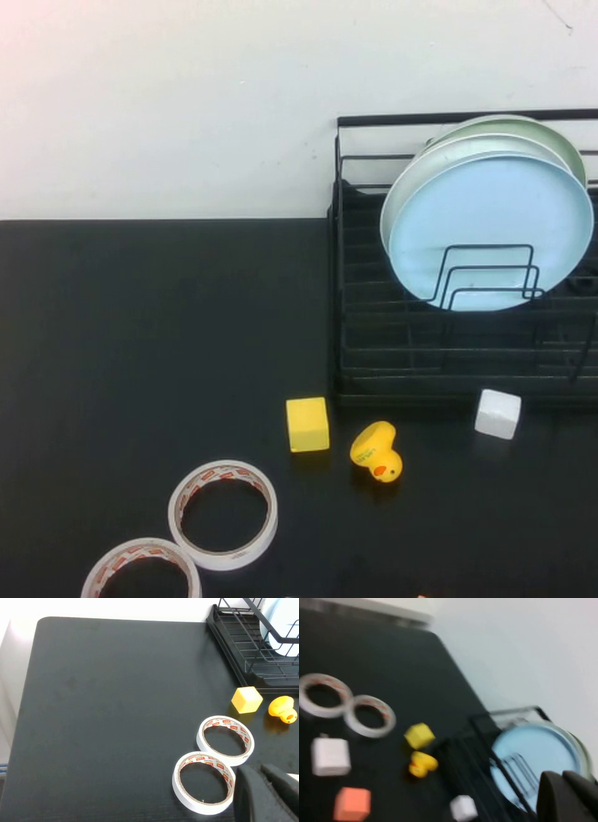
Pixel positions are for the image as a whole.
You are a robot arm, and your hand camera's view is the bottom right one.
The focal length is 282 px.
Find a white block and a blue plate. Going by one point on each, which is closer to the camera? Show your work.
White block: at (330, 756), depth ≈ 42.8 cm
Blue plate: at (532, 752), depth ≈ 62.1 cm
Depths: 42.8 < 62.1
Closer to the camera: white block
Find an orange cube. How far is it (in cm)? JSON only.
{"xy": [351, 802], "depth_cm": 39.3}
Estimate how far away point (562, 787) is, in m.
0.099
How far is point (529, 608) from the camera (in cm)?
74.1
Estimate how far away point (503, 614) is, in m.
0.791
